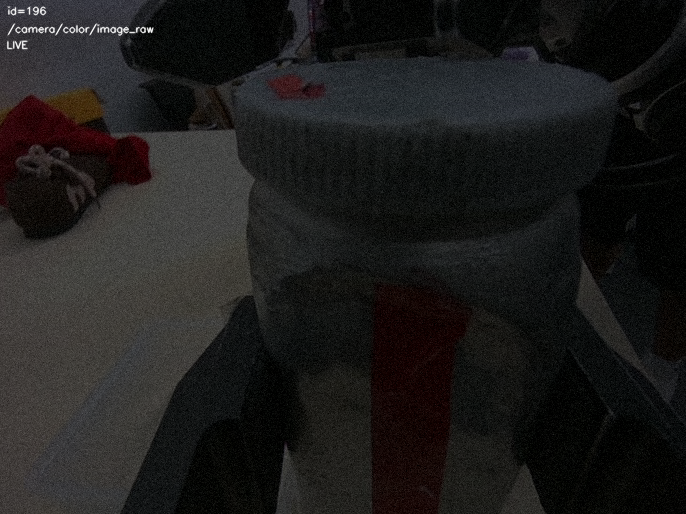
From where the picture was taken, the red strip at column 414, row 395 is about sixty millimetres away.
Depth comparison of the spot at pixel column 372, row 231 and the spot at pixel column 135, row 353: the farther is the spot at pixel column 135, row 353.
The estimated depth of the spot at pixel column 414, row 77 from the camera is sixty-seven millimetres.
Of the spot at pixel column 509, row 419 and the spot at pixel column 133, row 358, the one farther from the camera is the spot at pixel column 133, row 358.
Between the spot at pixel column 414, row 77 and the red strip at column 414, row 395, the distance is forty-nine millimetres.
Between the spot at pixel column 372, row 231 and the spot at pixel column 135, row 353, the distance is three hundred eleven millimetres.
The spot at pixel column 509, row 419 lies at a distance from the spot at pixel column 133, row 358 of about three hundred five millimetres.
